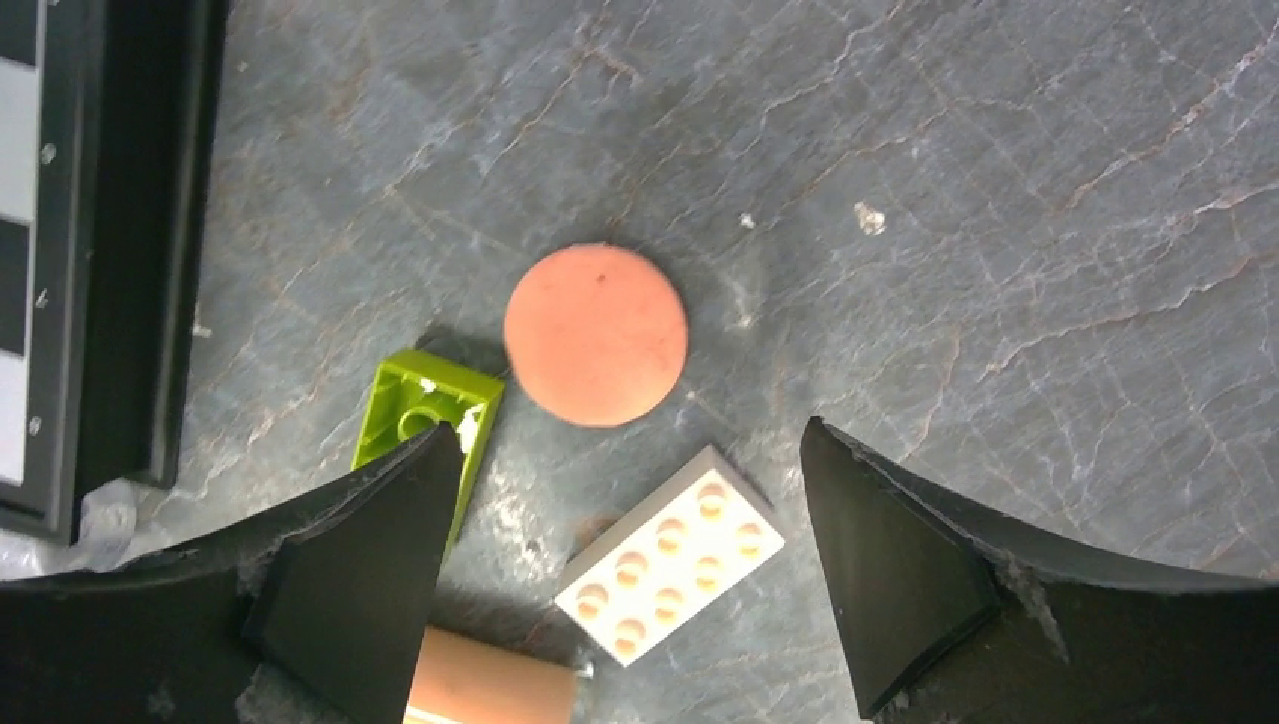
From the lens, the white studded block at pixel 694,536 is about 0.186 m away.
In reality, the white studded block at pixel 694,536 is 0.035 m wide.
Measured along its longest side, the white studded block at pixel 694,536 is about 0.065 m.
